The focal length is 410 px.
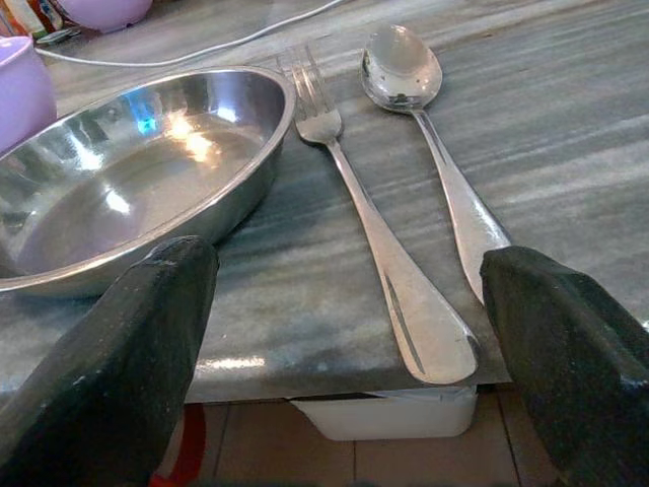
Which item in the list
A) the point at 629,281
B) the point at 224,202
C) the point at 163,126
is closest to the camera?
the point at 629,281

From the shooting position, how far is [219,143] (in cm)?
20.7

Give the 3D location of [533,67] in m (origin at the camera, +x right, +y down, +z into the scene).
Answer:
(0.099, -0.080, 0.194)

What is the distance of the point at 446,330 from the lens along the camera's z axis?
10.6 centimetres

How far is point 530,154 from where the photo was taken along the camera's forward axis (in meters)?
0.148

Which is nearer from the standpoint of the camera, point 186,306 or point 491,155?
point 186,306

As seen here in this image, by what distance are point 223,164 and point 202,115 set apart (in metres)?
0.039

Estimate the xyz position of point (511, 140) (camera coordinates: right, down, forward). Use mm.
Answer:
(71, -37, 157)

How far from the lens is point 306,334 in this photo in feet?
0.387

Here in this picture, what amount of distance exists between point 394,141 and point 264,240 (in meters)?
0.072

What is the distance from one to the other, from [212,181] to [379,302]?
0.110m

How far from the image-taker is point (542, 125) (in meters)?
0.160

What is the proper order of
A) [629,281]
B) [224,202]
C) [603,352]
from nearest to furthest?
[603,352] → [629,281] → [224,202]

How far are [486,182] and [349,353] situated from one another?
7.8 cm

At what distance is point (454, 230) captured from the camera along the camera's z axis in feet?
0.427

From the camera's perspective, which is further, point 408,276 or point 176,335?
point 408,276

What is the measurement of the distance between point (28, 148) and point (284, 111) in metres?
0.146

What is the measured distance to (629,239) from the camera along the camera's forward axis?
4.42 inches

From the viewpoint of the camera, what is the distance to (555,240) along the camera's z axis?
0.118m

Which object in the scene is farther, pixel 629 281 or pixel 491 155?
pixel 491 155

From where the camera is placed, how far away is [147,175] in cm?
21.3

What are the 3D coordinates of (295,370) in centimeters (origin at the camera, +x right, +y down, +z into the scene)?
(-0.8, 3.6, 11.2)

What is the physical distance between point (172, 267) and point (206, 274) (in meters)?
0.019
